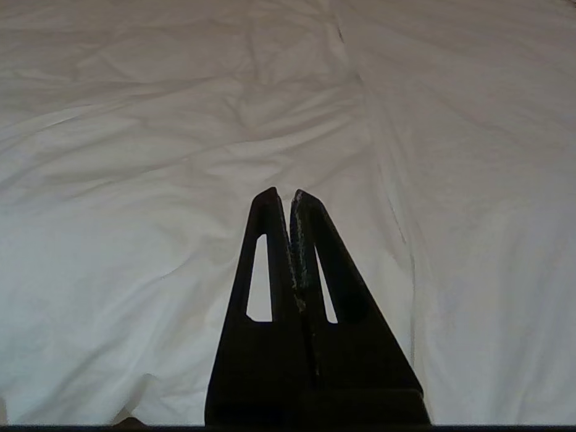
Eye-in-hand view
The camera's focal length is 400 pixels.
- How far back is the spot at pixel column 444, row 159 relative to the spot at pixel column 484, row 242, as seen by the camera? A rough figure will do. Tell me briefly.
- 6 cm.
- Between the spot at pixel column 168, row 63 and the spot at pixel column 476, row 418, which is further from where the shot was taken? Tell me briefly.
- Looks like the spot at pixel column 168, row 63.
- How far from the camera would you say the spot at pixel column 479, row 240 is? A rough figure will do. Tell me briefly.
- 37 cm.
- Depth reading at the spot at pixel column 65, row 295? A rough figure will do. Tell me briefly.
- It's about 35 cm away.
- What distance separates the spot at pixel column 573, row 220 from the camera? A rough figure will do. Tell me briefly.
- Around 36 cm.
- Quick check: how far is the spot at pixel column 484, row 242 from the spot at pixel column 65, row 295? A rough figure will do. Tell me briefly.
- It's about 39 cm.
